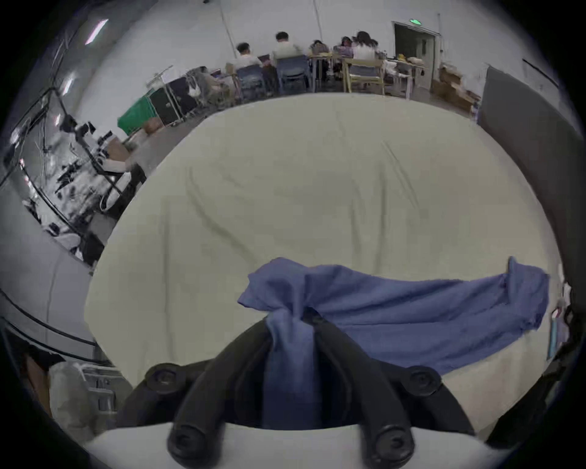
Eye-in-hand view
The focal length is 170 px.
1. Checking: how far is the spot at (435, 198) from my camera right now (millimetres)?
~323 millimetres.
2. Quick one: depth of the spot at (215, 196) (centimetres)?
~45.7 centimetres.
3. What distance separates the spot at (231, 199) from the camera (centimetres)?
~43.4 centimetres.
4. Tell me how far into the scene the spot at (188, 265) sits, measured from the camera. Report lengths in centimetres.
~34.6 centimetres.
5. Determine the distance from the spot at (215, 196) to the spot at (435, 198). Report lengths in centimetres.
~58.2 centimetres.
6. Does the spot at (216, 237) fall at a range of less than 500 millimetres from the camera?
Yes.
